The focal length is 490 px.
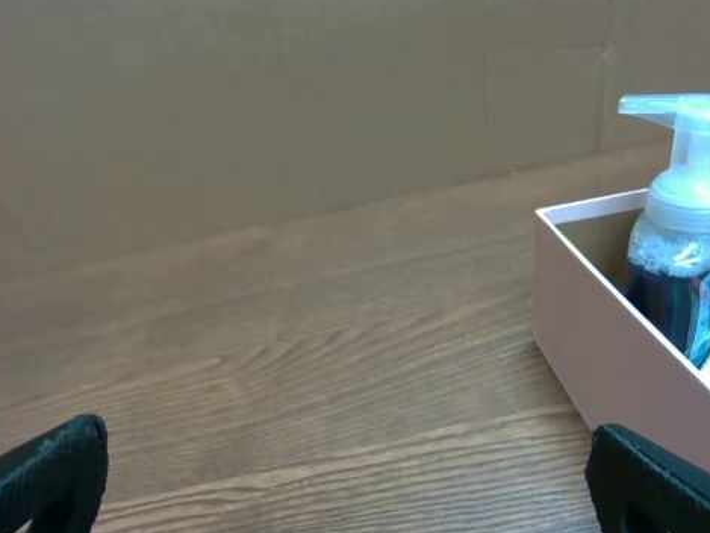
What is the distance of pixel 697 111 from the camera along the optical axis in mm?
226

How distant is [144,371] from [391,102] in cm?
38.3

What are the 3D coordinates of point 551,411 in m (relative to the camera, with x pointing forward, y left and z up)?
(0.300, -0.120, -0.088)

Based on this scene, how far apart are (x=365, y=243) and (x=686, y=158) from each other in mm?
331

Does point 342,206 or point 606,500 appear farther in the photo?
point 342,206

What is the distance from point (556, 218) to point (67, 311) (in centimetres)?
48.7

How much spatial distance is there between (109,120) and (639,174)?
23.40 inches

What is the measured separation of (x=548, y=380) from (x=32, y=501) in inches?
12.03

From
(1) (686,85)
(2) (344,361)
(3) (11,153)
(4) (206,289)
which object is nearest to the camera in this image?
(2) (344,361)

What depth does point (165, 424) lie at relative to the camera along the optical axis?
34.7 centimetres

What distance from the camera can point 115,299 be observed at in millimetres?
522

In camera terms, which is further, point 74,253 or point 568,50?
point 74,253

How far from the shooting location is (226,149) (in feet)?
1.853

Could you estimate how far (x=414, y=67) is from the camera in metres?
0.547

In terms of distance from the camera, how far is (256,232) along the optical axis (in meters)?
0.606

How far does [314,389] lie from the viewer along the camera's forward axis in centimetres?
35.1

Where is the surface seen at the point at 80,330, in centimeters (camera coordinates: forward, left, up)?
(47.6, 26.8, -6.3)

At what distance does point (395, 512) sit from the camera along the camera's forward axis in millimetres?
261

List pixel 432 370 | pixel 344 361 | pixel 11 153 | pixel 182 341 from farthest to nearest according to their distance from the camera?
1. pixel 11 153
2. pixel 182 341
3. pixel 344 361
4. pixel 432 370

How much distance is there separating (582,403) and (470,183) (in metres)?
0.375

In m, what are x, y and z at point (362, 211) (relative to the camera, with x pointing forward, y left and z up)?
(0.604, -0.009, 0.068)

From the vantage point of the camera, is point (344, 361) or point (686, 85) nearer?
point (344, 361)

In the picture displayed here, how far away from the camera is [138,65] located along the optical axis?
51.1 cm
